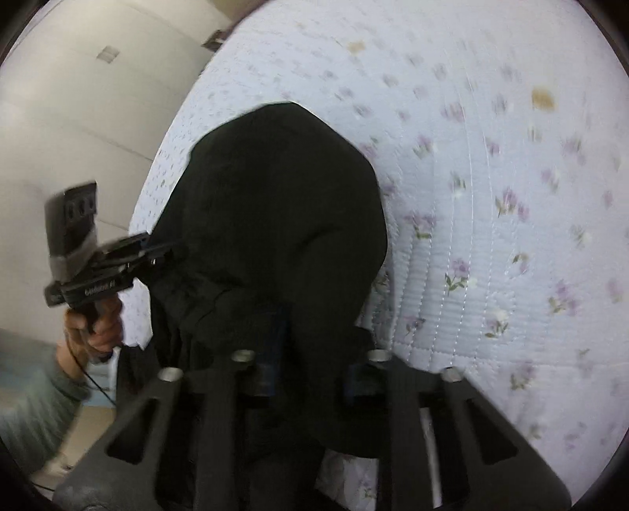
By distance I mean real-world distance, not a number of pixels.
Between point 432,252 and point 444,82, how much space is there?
146 millimetres

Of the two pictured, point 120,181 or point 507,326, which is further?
point 120,181

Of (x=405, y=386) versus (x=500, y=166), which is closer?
(x=405, y=386)

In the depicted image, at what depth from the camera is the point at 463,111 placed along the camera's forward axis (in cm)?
12.4

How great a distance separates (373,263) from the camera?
0.435ft

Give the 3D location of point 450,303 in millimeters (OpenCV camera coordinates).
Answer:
(67, 22, 107)

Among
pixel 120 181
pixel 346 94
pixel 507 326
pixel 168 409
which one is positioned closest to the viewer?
pixel 168 409

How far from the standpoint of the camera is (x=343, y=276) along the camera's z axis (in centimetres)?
12.7

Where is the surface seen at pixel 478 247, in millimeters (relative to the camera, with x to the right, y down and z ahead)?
(83, -6, 104)

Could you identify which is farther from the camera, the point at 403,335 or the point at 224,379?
the point at 403,335

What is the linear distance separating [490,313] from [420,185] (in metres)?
0.084

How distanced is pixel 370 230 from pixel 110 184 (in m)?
1.573

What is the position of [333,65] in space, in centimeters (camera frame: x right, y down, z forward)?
(2.3, -24.1, 23.4)

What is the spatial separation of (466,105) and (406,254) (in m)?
0.120

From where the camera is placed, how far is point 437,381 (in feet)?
0.230

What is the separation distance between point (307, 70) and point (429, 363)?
1.188 ft

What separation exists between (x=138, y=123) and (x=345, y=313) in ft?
5.634

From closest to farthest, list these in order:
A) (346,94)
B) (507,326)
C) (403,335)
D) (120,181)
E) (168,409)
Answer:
(168,409)
(507,326)
(403,335)
(346,94)
(120,181)

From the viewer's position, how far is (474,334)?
9.5cm

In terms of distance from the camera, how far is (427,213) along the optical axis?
12.6cm

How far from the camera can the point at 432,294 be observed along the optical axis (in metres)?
0.114

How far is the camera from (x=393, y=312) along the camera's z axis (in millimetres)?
124

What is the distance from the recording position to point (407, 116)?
0.497 feet
